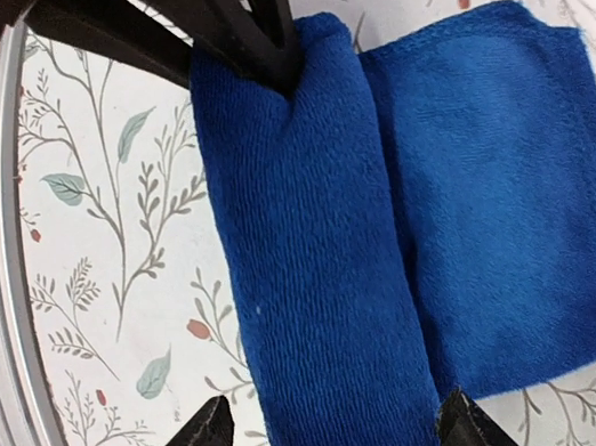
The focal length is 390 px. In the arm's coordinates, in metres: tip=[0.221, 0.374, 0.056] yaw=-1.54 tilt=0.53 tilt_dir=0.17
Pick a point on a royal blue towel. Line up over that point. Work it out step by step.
Royal blue towel: pixel (510, 209)
Spot straight below the gripper: (336, 413)
Error right in the image ≈ 0.061 m
Error up in the image ≈ 0.055 m
Image right, in the arm's axes = (cos(yaw), sin(yaw)) = (cos(-1.54), sin(-1.54)) = (0.031, -1.000)
Image up, in the arm's axes = (-sin(yaw), cos(yaw)) = (1.000, 0.031)
Move = error right * image right + error up * image up = 0.061 * (0.031, -1.000) + 0.055 * (1.000, 0.031) = (0.057, -0.059) m
New position = tip + move = (0.221, 0.374) + (0.057, -0.059) = (0.278, 0.315) m
Length of the move = sqrt(0.057^2 + (-0.059)^2) = 0.082 m
Lined up to begin with (within 0.02 m)? 0.082 >= 0.02, so no
